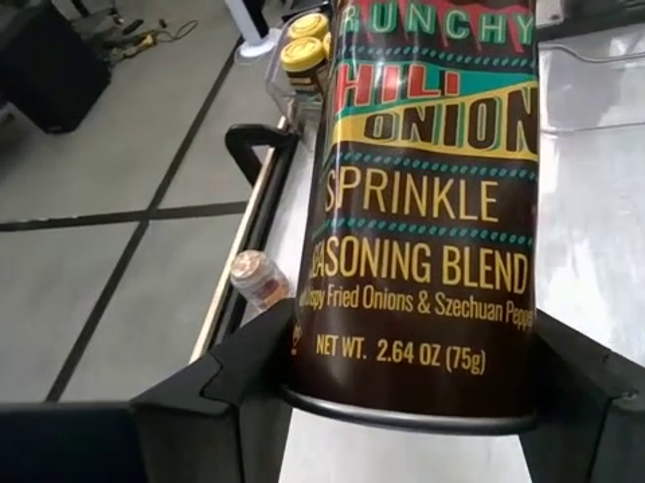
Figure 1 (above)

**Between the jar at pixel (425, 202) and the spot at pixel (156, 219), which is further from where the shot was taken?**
spot at pixel (156, 219)

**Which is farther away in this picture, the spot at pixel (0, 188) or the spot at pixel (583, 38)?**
spot at pixel (0, 188)

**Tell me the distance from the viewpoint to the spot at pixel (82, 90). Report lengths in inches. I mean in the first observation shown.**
123.8

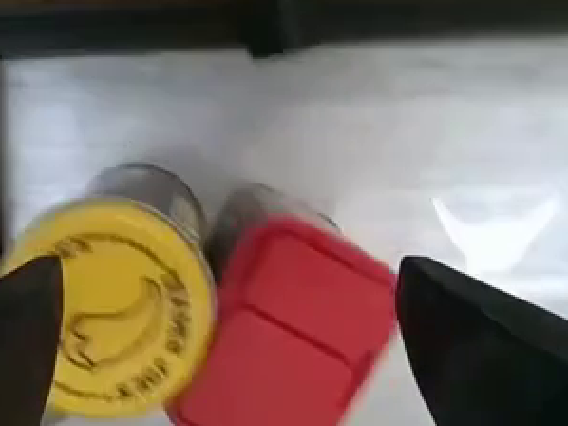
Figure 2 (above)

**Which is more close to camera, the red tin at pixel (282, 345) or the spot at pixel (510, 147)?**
red tin at pixel (282, 345)

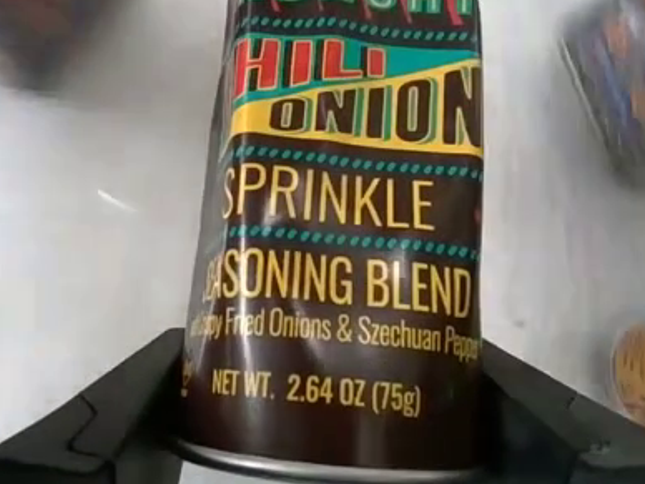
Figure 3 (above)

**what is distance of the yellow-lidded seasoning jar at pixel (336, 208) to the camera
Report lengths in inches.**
3.1

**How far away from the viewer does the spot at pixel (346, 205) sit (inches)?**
3.1

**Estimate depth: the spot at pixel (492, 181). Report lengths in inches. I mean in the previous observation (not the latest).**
10.1

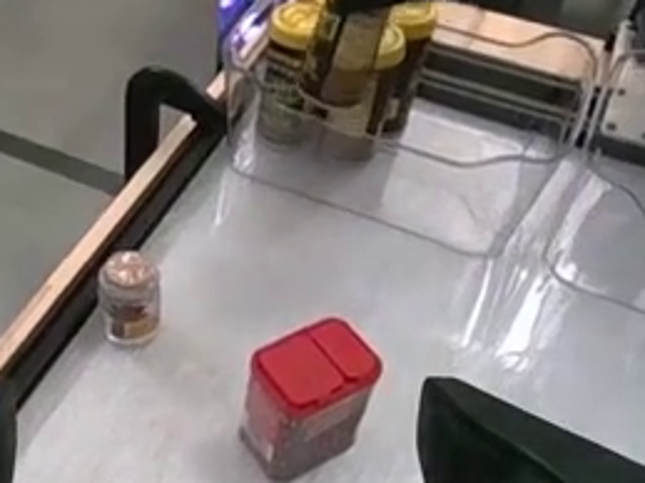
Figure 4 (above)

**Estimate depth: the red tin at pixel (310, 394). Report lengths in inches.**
17.3

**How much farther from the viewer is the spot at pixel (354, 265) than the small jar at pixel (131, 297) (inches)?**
4.5

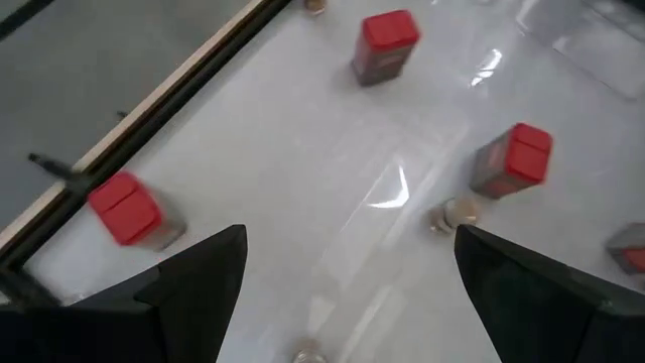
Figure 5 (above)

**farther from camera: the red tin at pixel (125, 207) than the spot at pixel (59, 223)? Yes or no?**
no

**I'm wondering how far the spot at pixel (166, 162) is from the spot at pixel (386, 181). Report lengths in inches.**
11.0

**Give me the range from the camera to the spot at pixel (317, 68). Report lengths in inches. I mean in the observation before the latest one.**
25.0

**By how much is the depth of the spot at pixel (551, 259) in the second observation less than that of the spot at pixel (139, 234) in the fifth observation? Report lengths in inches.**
1.6

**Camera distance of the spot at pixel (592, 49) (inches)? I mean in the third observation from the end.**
7.2

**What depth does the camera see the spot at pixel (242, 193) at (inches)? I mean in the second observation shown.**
9.6

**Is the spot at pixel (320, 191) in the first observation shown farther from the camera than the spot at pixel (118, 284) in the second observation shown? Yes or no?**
no

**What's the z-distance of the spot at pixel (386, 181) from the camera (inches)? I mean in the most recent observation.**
16.6

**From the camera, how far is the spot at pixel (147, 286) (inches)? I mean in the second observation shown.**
5.2

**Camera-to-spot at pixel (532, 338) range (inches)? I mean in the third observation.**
7.0

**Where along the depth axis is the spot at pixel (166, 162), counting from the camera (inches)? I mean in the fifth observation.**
16.0

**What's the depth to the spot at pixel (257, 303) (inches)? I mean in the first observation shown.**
16.2

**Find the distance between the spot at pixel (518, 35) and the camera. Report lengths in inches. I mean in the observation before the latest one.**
33.7

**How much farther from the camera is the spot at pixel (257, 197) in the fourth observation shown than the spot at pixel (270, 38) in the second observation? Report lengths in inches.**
17.4

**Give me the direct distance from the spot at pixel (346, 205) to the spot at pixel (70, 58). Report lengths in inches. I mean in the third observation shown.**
5.5

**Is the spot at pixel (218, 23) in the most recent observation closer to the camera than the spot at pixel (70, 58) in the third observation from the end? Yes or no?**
no

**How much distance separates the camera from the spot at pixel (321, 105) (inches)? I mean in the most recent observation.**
17.4

